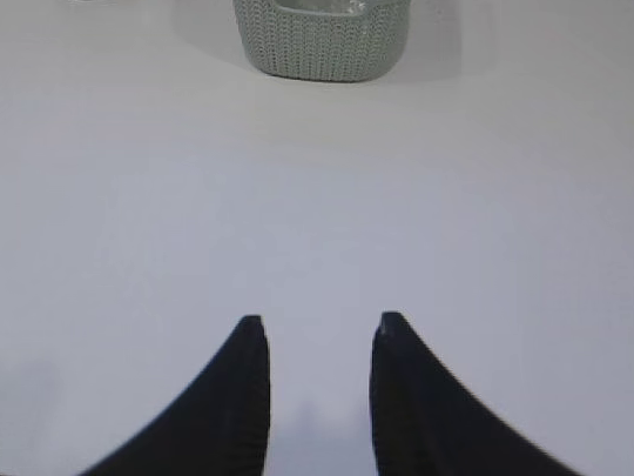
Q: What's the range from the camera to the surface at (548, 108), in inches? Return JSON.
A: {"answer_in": 19.1}
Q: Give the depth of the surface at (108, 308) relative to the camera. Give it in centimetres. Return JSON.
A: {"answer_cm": 35.8}
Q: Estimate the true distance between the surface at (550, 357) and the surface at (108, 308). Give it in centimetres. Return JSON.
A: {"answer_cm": 27.1}
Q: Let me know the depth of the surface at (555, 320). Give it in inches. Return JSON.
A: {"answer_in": 14.6}
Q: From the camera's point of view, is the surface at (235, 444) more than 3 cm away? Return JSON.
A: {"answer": true}
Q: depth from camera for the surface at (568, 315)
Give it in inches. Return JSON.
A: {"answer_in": 14.7}
